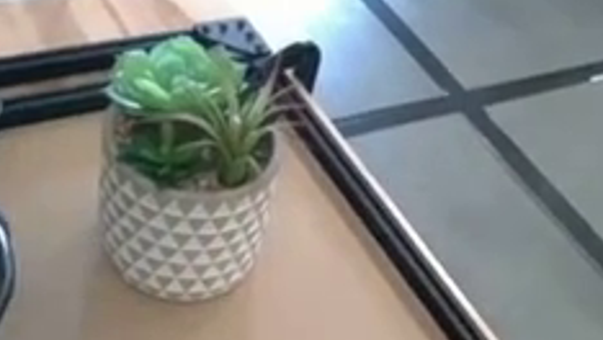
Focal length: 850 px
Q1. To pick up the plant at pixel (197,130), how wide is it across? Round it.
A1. About 4 in, judging by the image.

